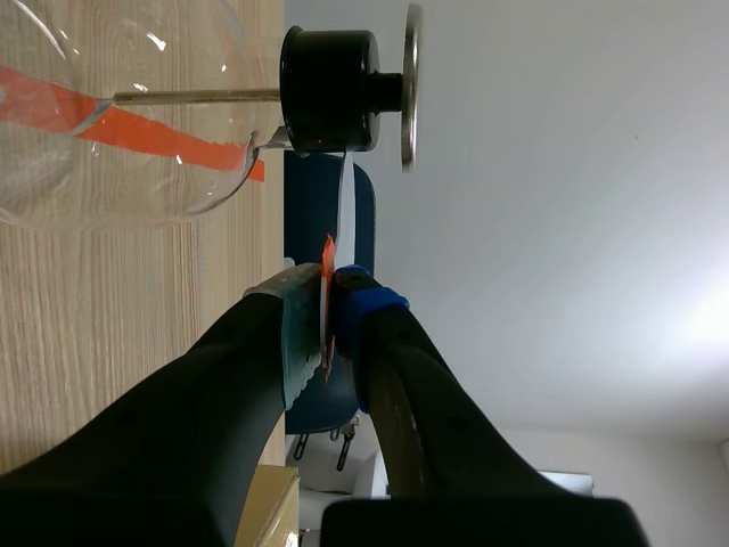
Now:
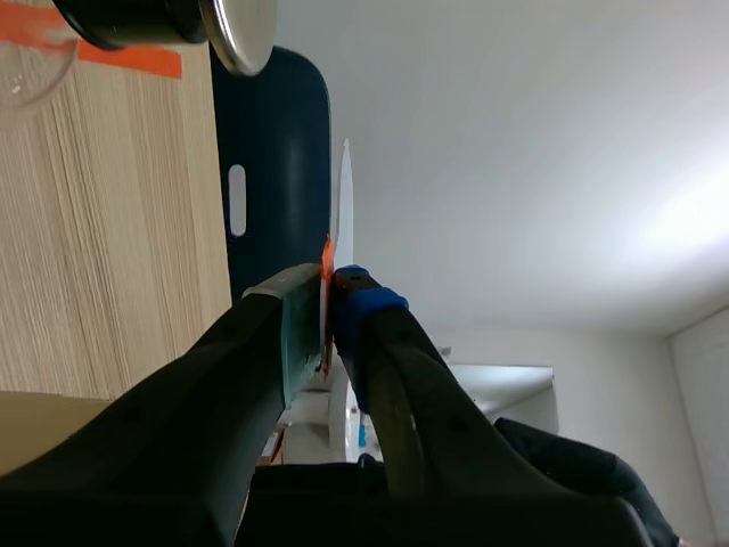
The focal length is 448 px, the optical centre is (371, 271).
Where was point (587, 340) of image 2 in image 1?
[627, 444]
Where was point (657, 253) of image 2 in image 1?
[695, 350]
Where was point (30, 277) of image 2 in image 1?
[147, 343]
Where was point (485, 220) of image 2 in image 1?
[516, 314]
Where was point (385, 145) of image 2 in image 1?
[420, 241]
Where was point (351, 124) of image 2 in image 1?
[388, 222]
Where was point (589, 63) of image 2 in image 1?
[611, 168]
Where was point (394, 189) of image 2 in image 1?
[427, 283]
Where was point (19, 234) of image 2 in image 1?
[146, 304]
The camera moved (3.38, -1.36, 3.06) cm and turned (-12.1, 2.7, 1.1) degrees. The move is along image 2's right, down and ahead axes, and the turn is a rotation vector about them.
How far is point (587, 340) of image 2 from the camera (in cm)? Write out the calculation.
Match in image 1: (627, 444)
Lens distortion: small
Corrected for the turn = (627, 444) rotated by (12.1, -2.7, -1.1) degrees = (589, 335)
Disparity in y = 335 - 340 = -5 px, too small to triangulate
Depth by eye: about 237.5 cm
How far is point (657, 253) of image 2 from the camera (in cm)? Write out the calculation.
Match in image 1: (695, 350)
Lens distortion: small
Corrected for the turn = (695, 350) rotated by (12.1, -2.7, -1.1) degrees = (661, 248)
Disparity in y = 248 - 253 = -5 px, too small to triangulate
Depth by eye: about 156.2 cm
